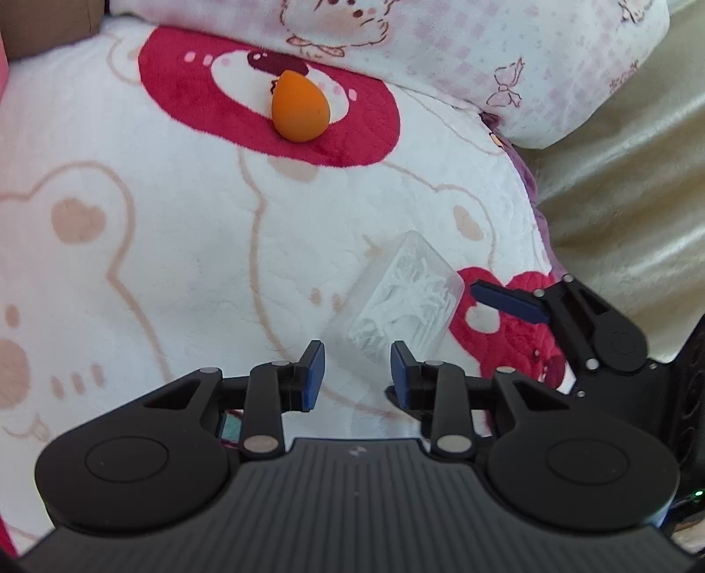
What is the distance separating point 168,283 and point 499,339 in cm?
24.2

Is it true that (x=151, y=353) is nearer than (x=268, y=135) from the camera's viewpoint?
Yes

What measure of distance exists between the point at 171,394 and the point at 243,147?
161 millimetres

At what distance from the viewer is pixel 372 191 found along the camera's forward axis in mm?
231

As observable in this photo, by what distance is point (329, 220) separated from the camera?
20.7cm

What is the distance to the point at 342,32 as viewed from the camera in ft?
0.725

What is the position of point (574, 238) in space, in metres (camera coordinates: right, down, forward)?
(0.463, -0.070, 0.581)

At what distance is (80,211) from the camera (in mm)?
129

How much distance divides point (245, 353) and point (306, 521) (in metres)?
0.127

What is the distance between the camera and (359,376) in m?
0.185

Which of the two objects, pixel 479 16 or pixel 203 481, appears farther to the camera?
pixel 479 16

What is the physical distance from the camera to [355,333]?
0.161 metres

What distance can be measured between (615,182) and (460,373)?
660 millimetres

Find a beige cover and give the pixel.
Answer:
[626, 176]

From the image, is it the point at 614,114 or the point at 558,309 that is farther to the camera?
the point at 614,114

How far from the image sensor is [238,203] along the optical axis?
17.9 centimetres

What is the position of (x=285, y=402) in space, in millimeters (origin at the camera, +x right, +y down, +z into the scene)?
(-23, 43, 99)

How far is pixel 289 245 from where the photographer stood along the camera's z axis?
0.617 feet
